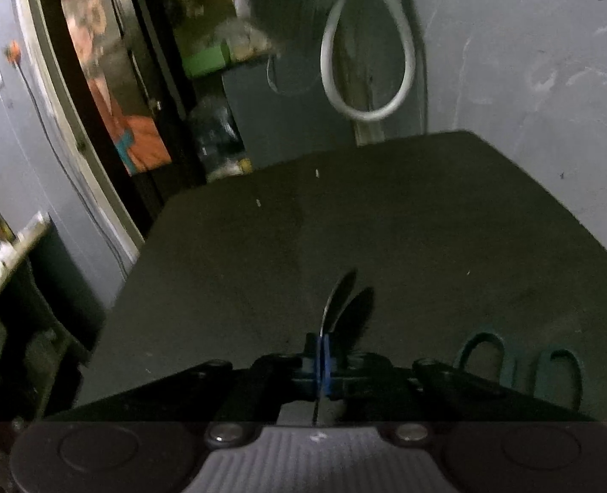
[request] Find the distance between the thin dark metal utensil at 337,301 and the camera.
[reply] 21.5 cm
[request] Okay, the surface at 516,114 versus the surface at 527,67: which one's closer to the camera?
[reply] The surface at 527,67
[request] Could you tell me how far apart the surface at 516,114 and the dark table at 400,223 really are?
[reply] 20.3 cm
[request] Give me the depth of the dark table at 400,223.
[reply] 26.3 cm
